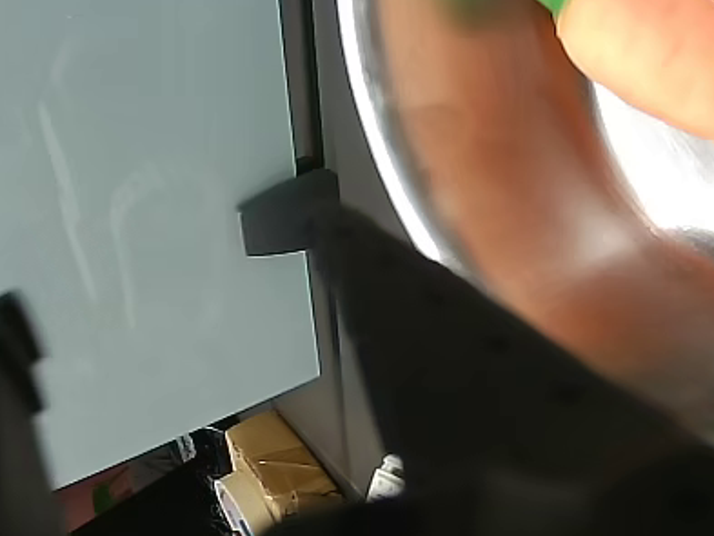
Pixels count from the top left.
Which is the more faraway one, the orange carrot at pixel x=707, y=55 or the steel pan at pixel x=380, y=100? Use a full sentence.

Of the orange carrot at pixel x=707, y=55 and the steel pan at pixel x=380, y=100, the one sitting further away is the steel pan.

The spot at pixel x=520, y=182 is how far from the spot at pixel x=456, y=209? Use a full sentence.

The 3D distance between the spot at pixel x=456, y=209 and the spot at pixel x=520, y=182 comes to 2.9 cm.

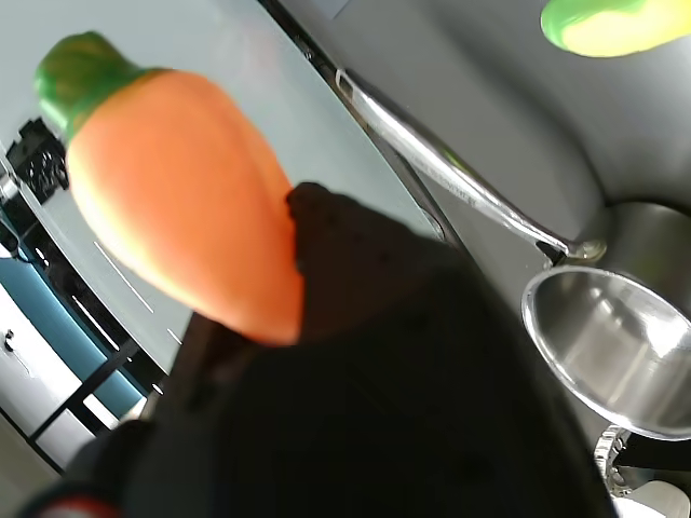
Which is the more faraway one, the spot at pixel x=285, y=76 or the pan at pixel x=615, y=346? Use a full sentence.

Of the spot at pixel x=285, y=76 and the pan at pixel x=615, y=346, the one sitting further away is the spot at pixel x=285, y=76.

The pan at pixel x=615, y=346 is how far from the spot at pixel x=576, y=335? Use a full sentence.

The 3D distance between the spot at pixel x=576, y=335 and the pan at pixel x=615, y=346 comes to 5.2 cm.

